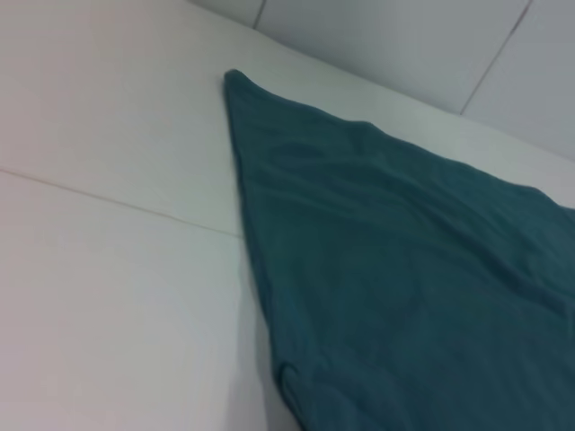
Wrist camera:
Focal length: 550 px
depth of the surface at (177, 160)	16 inches.
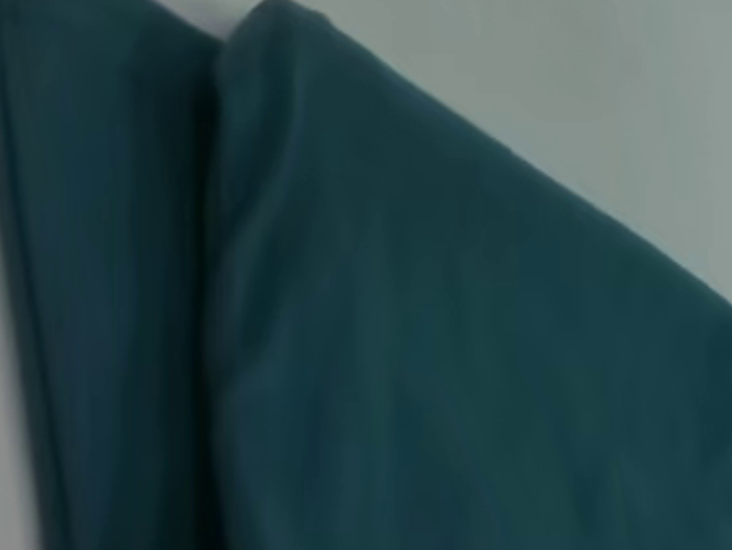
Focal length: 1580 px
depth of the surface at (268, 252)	12 inches.
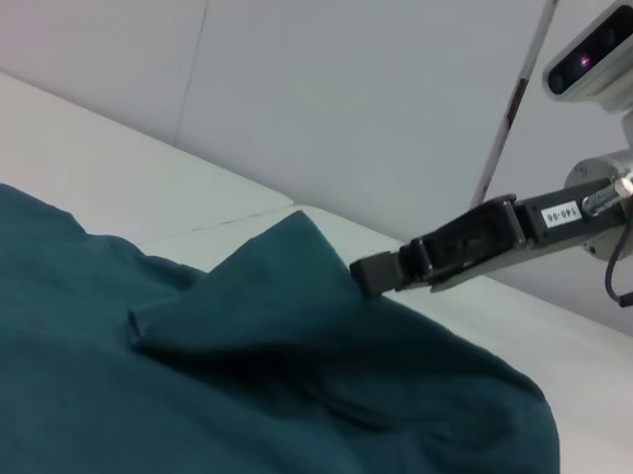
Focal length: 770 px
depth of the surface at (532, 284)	32 inches.
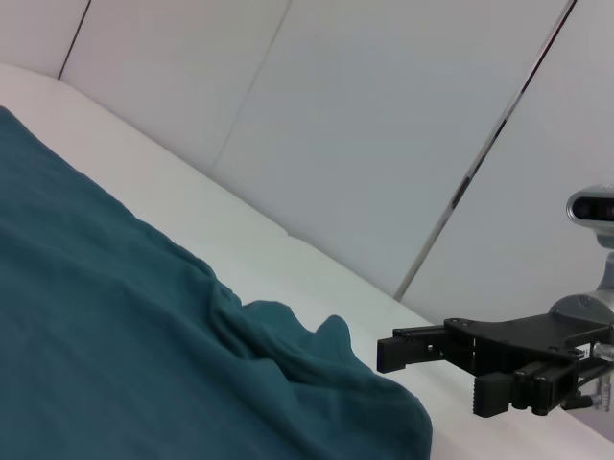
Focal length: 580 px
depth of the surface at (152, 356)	15 inches.
